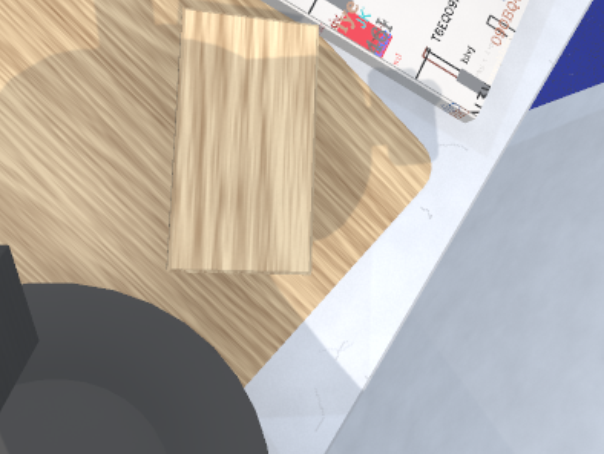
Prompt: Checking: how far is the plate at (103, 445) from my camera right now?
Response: 19.4 cm, roughly.

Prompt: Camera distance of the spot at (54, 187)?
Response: The spot at (54, 187) sits about 19.6 cm away.

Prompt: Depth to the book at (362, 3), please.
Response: Depth: 21.4 cm.

